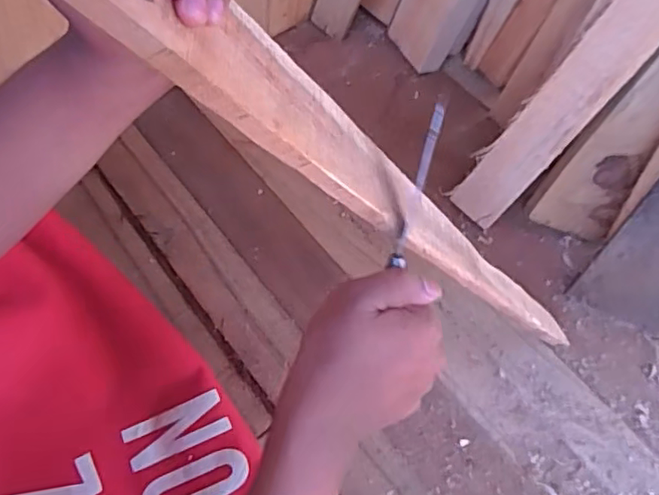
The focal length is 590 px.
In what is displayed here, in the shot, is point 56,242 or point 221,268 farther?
point 221,268

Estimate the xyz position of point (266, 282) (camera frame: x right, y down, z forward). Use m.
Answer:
(-0.070, 0.037, 0.639)

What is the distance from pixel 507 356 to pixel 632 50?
318mm

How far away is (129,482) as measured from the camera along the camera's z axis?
18.80 inches

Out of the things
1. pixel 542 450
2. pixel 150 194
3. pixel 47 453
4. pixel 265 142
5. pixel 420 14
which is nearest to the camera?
pixel 265 142

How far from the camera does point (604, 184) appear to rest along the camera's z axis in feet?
2.180

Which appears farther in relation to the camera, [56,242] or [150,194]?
[150,194]

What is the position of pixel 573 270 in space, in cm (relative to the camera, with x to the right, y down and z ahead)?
(27.5, 2.3, 70.7)

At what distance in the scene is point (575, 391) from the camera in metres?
0.638

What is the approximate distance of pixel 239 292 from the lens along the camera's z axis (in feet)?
2.062

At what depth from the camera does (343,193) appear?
33.9 cm

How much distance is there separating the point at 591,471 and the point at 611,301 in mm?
172

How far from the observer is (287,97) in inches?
11.92

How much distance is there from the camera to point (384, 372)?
0.369 metres

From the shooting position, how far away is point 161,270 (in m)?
0.631

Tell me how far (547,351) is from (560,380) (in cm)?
3.0

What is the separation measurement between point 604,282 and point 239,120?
508 millimetres

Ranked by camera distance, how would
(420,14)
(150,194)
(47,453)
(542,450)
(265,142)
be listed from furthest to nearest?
(420,14)
(150,194)
(542,450)
(47,453)
(265,142)

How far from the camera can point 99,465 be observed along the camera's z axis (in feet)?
1.541

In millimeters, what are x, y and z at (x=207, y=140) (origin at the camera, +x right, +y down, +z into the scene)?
(-156, -136, 724)

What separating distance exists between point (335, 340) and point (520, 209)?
1.450 ft

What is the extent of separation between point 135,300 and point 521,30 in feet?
1.882

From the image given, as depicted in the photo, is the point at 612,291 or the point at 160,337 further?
the point at 612,291
